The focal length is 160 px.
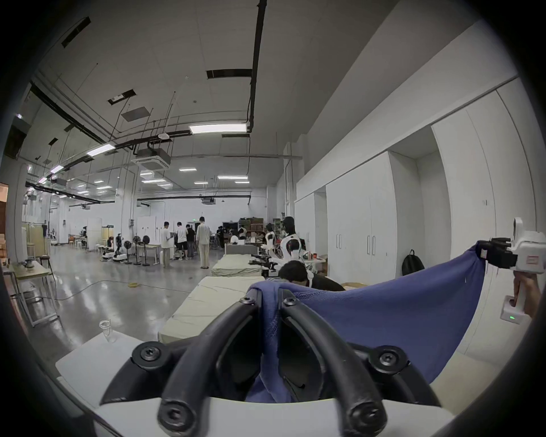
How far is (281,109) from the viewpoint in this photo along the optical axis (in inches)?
178.51

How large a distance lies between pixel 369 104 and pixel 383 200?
2411 millimetres

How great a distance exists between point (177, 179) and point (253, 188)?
3.98 metres

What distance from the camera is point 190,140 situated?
5.52m

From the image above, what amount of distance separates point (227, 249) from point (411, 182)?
522.5cm

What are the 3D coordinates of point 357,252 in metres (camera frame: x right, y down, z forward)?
(1.292, 0.505, 2.241)

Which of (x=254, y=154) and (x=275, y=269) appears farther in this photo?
(x=254, y=154)

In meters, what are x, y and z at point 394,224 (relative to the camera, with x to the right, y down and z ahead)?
(1.397, 0.064, 1.532)

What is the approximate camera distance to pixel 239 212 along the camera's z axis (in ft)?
23.91

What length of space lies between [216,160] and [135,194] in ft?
14.00

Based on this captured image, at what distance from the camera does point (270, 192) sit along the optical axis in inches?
301.80

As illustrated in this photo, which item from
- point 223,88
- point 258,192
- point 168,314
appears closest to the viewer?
point 168,314

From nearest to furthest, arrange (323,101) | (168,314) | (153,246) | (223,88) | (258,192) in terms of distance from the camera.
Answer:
(168,314) → (223,88) → (323,101) → (153,246) → (258,192)

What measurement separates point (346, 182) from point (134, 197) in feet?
27.30

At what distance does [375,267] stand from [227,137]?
6.41 metres

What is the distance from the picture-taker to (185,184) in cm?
730.5

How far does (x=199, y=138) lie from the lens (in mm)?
5533

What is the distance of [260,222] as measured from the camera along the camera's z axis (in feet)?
23.95

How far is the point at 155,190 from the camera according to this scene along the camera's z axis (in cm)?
673.6

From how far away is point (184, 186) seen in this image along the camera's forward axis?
7.30 metres

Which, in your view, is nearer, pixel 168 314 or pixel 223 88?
pixel 168 314

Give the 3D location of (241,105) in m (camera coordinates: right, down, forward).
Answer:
(-1.001, -3.545, 4.169)
